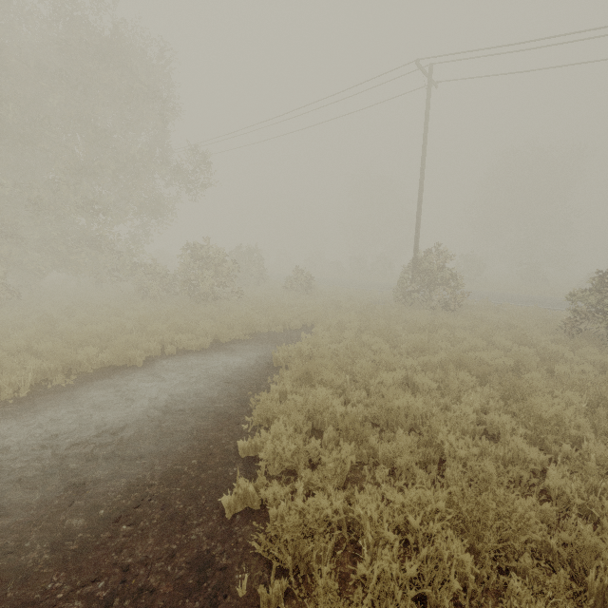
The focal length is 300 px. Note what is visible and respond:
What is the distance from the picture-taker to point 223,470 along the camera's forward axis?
449cm

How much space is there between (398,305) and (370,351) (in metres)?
7.80

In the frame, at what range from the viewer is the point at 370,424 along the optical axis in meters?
5.55

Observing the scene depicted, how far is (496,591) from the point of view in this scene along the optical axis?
2.97 meters

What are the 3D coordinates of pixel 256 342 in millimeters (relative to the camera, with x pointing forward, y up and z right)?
(10844, -1372, -1711)

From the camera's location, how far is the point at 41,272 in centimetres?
1575

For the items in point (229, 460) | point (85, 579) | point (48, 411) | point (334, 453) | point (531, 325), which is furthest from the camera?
point (531, 325)

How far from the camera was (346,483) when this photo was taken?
431cm

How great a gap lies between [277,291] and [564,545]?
18196mm

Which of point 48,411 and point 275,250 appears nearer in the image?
point 48,411

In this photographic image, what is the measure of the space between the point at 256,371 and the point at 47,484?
4668 millimetres

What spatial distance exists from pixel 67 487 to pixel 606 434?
346 inches

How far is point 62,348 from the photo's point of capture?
7852mm

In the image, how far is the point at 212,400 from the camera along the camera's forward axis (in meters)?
6.62

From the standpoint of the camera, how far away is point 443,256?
16.6 meters

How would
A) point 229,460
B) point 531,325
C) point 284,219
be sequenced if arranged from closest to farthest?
point 229,460
point 531,325
point 284,219

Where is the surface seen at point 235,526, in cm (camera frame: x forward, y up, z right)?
(358, -263, -81)

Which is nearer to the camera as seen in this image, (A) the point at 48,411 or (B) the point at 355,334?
(A) the point at 48,411

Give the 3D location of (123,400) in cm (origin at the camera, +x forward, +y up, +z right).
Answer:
(655, -208, -388)

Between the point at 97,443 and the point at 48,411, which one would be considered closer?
the point at 97,443

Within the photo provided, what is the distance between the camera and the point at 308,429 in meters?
5.30
